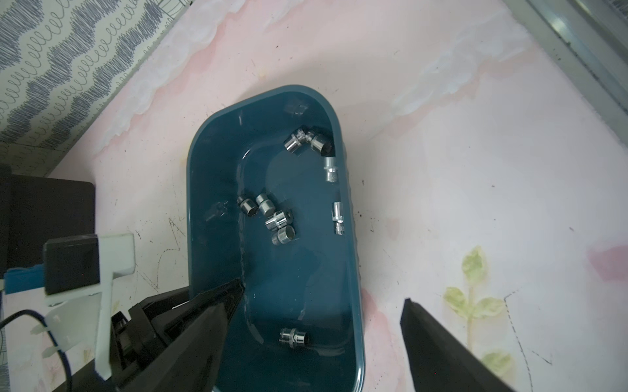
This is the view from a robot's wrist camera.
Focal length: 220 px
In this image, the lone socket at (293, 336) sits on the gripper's left.
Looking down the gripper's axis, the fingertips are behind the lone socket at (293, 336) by eight centimetres.
